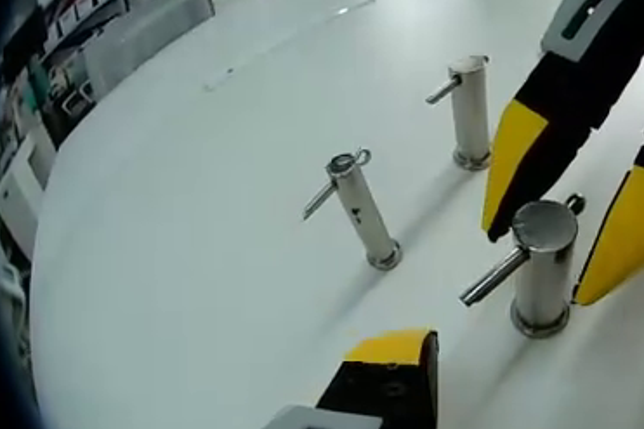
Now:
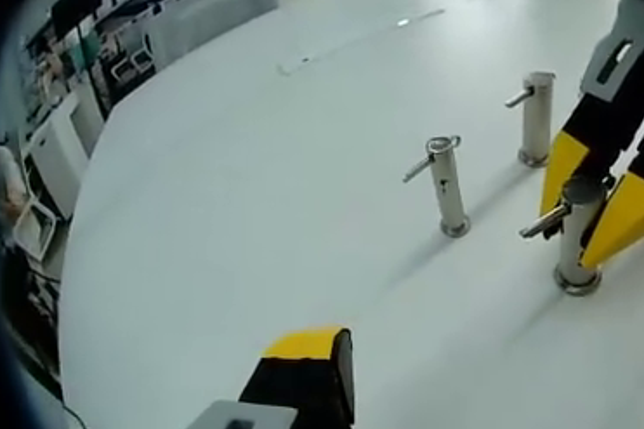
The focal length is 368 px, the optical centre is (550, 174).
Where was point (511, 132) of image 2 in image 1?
[445, 129]
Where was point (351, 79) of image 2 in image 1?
[274, 86]
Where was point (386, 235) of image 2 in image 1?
[310, 273]
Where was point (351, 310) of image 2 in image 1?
[282, 370]
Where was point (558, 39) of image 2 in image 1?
[496, 17]
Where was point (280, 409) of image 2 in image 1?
on the gripper
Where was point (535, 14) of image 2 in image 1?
out of view
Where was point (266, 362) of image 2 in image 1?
on the gripper
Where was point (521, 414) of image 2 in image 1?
out of view
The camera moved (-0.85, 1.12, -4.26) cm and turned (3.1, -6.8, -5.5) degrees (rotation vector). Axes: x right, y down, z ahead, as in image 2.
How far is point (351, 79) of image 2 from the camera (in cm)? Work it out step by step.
Match in image 1: (274, 86)
Lens distortion: too large to triangulate
Estimated depth ≈ 36.8 cm
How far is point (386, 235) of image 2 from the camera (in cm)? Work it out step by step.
Match in image 1: (310, 273)
Lens distortion: too large to triangulate
Estimated depth ≈ 20.9 cm
